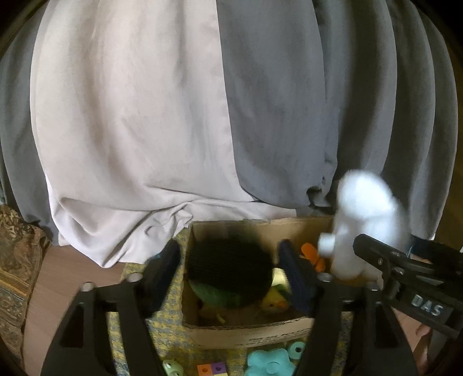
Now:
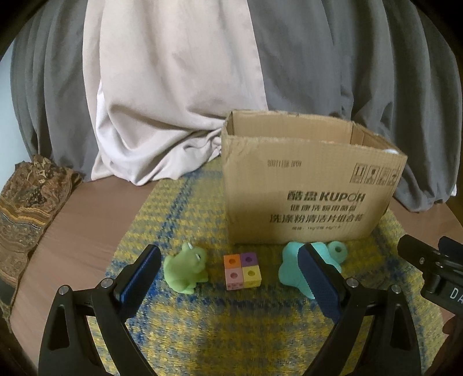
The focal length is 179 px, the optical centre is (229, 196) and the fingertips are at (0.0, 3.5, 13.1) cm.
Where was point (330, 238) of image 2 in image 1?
[292, 340]
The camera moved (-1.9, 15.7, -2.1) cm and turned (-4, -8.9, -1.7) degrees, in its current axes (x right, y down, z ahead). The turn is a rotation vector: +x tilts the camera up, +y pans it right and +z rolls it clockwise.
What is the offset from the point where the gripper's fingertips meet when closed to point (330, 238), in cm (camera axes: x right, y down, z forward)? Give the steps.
Same point in image 1: (292, 340)
Lens distortion: too large to triangulate
Depth ≈ 22.1 cm
Right of the camera ≈ 14.3 cm
Down from the camera ≈ 6.0 cm
From the fingertips = (right, down, depth) - fingertips = (14.3, 6.0, 22.1) - (0.0, 3.5, 13.1) = (14.3, 2.5, 9.0) cm
Would closing now pinch that exact spot? no
